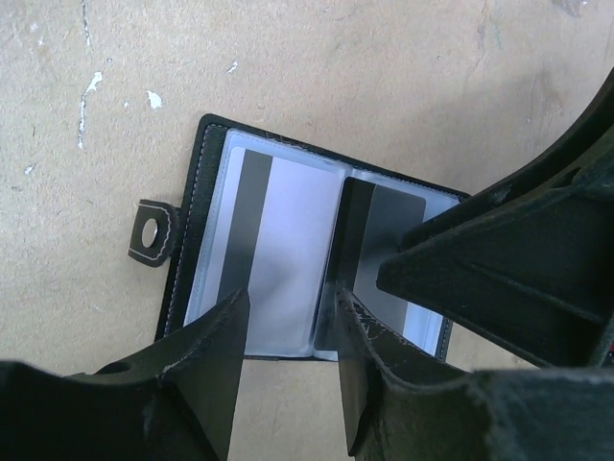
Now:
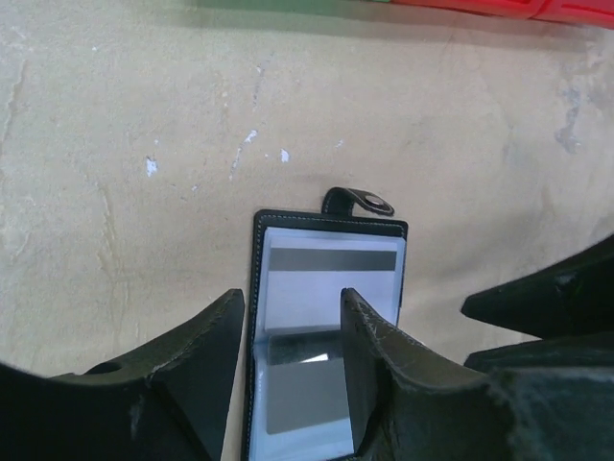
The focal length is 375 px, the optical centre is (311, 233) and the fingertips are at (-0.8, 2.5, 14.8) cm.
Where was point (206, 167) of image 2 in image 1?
[38, 138]
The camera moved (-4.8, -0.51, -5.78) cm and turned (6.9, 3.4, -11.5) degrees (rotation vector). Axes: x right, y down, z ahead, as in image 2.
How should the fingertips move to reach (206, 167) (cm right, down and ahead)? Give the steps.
Same point in image 1: (38, 138)
Lens distortion: small
Without the rotation = (38, 138) rotated by (-6.9, -3.4, 11.5) degrees = (33, 127)
Disparity in x = 33 - 206 = -173 px
Pixels from centre = 33 - 311 = -278 px
Depth = (focal length * move right - pixels from centre * move ahead) / disparity = (375 * (-4.8) - (-278) * (-5.78)) / (-173) = (-1800 - 1606.84) / (-173) = -3406.84 / (-173) = 19.7 cm
Right of the camera = (x - centre x) * depth / focal length = (206 - 311) * 19.7 / 375 = -5.5 cm
Down from the camera = (y - centre y) * depth / focal length = (167 - 233) * 19.7 / 375 = -3.5 cm
Offset = (right, down, depth) - fingertips = (-5.5, -3.5, 19.7) - (-0.8, 2.5, 14.8) = (-4.7, -6.0, 4.9) cm
Would the fingertips close on that exact spot? no
